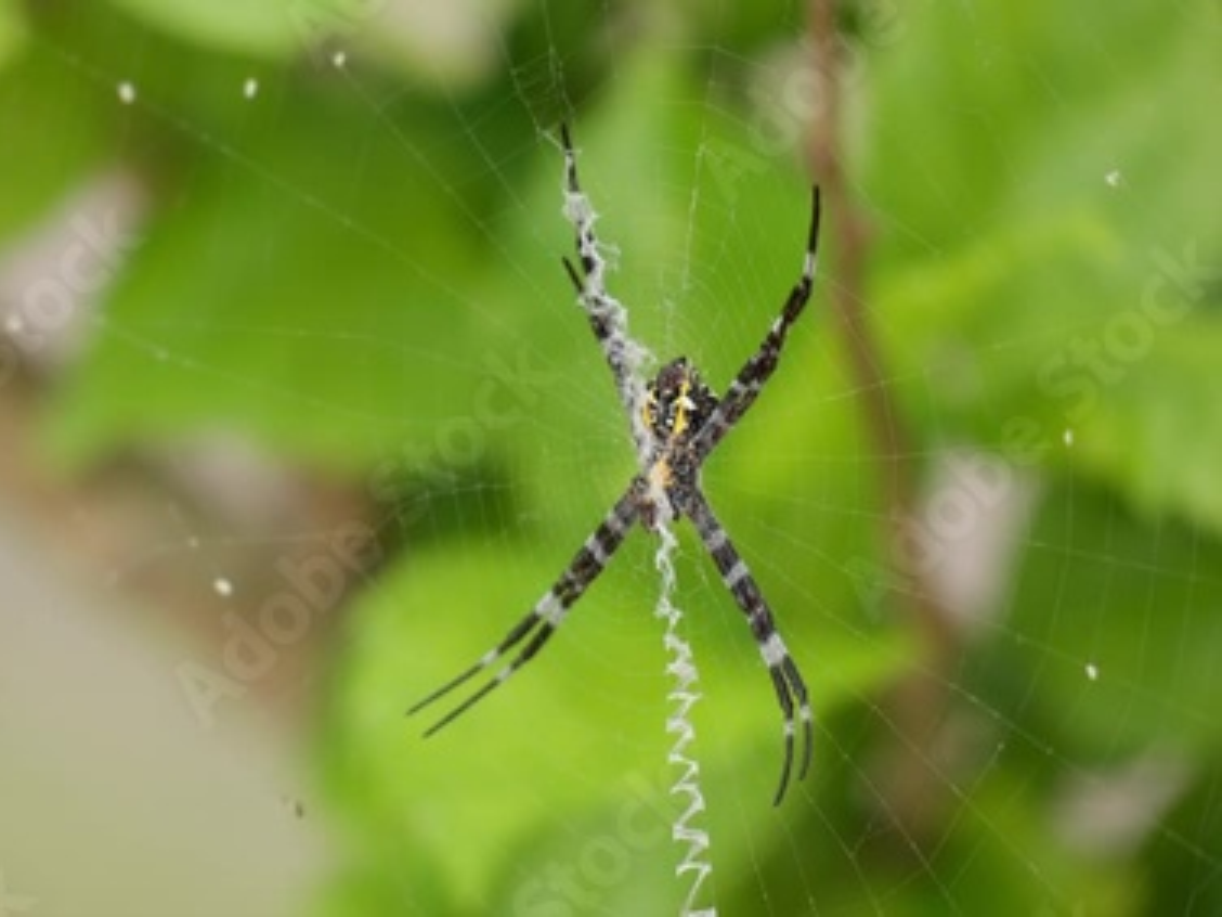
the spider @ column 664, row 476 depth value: 29.2 cm
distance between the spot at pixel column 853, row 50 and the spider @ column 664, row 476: 4.4 cm
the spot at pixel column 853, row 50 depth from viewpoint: 26.2 cm
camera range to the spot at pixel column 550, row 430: 28.4 cm
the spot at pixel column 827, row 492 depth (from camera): 26.8 cm
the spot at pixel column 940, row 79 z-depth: 26.1 cm
